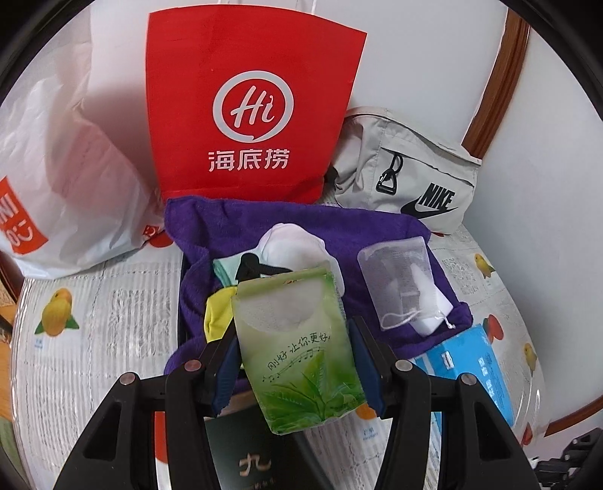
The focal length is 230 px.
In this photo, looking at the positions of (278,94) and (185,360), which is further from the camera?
(278,94)

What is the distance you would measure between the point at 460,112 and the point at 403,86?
23.1cm

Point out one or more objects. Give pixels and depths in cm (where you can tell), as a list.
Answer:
- beige Nike bag (411, 181): 31.1 cm
- black box (249, 452): 10.4 cm
- purple towel (339, 226): 32.3 cm
- mesh pouch (400, 279)
- green tissue pack (298, 347): 9.7 cm
- red paper bag (249, 113): 20.3 cm

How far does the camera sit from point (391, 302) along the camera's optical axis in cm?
24.8

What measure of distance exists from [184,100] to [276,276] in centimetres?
20.3

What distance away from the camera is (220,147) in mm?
225

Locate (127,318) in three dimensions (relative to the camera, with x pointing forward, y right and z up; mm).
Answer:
(191, -180, -60)

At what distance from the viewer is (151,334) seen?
0.190 metres

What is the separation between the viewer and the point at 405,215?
34.5 cm

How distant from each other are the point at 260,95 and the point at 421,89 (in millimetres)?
379

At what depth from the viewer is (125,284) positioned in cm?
21.2

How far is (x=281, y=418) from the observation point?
8.7cm

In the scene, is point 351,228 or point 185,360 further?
point 351,228

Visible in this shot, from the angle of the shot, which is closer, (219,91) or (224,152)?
(219,91)

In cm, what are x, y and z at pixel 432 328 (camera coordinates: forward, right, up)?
(22.8, 15.6, -7.6)

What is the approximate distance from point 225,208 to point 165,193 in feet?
0.272

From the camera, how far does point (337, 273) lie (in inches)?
9.29

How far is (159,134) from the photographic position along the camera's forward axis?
186 mm
